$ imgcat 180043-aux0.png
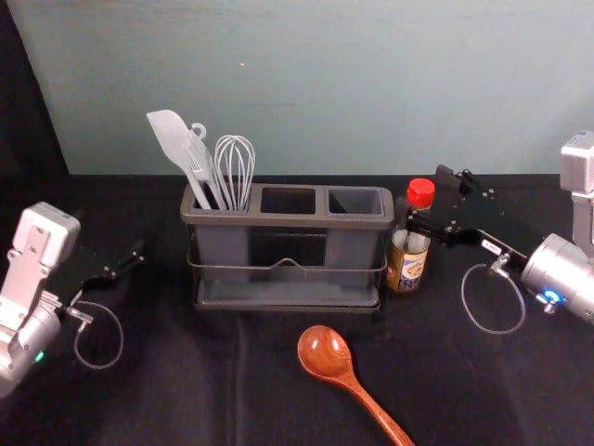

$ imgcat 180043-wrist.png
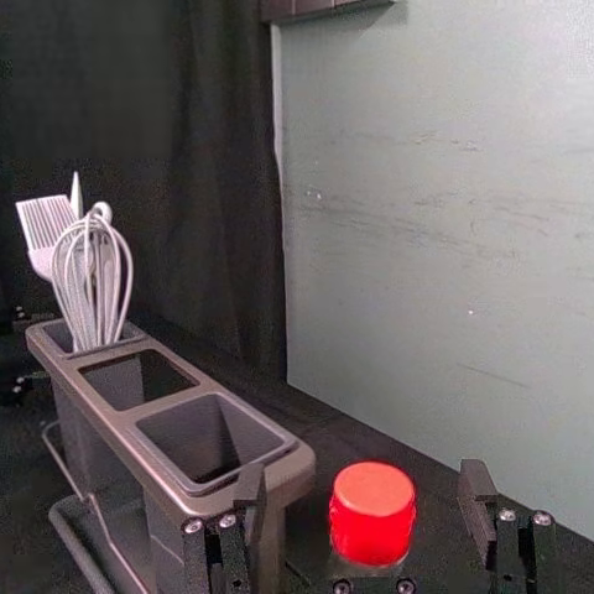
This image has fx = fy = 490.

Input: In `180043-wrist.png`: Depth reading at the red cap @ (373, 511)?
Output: The red cap @ (373, 511) appears at a camera distance of 17.1 centimeters.
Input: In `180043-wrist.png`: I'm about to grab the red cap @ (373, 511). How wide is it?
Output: A gripper closing on the red cap @ (373, 511) needs an opening of about 3.3 centimeters.
